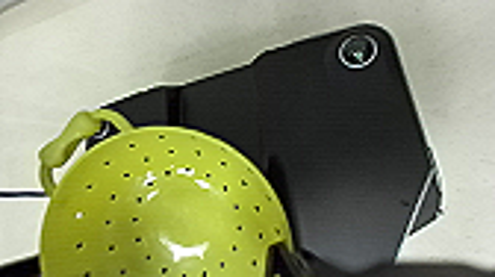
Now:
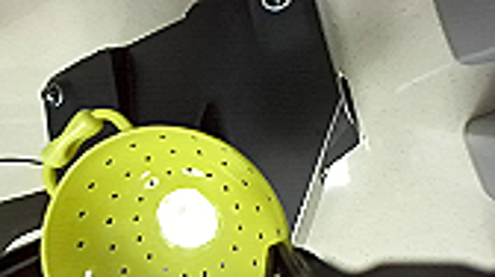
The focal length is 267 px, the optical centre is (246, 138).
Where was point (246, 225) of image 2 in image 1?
moved
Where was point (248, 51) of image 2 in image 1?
[320, 105]
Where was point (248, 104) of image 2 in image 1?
[316, 161]
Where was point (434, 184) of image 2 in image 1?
out of view
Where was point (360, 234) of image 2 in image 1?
out of view
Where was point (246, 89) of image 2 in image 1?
[314, 145]
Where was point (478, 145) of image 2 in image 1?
out of view
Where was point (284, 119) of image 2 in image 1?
[358, 183]
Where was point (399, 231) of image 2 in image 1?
out of view
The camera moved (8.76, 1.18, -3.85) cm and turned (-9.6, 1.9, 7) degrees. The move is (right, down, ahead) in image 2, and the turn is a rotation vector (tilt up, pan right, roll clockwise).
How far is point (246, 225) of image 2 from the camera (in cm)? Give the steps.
In image 1: it moved, so can't triangulate
Depth by eye ≈ 15.5 cm
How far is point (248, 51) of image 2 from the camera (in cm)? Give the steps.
In image 1: (320, 105)
Lens distortion: small
Corrected for the turn = (320, 105) rotated by (9.6, -1.9, -7) degrees = (306, 50)
Shift in x = 306 − 248 = 58 px
Pixels from centre = 306 − 246 = 60 px
Depth = (focal length × move right − pixels from centre × move ahead) ÷ shift = (267 × 8.76 − 60 × (-3.85)) ÷ 58 = (2338.92 − (-231)) ÷ 58 = 2569.92 ÷ 58 = 44.3 cm
